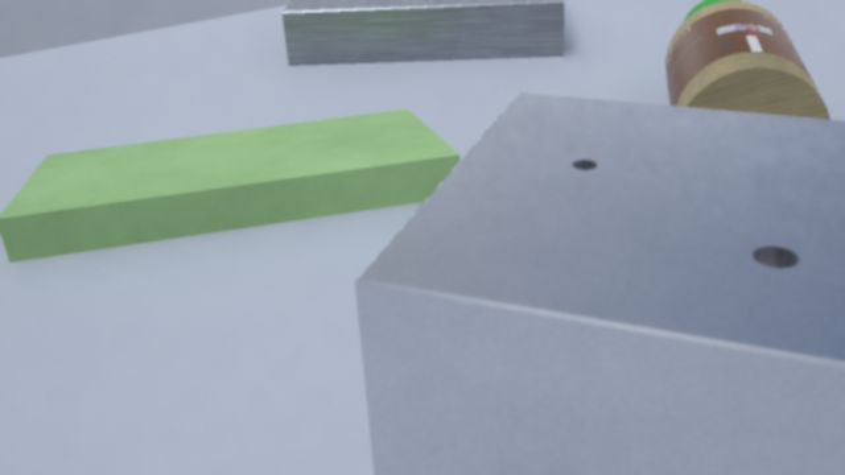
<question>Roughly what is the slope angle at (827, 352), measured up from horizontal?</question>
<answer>2°</answer>
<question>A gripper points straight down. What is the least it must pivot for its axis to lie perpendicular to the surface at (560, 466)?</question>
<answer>90°</answer>
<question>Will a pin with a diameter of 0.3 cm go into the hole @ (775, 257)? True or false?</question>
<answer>True</answer>
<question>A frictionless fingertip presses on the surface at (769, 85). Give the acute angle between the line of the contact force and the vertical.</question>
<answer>90°</answer>
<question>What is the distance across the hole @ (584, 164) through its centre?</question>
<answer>0.4 cm</answer>
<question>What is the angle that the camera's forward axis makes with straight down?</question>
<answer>61°</answer>
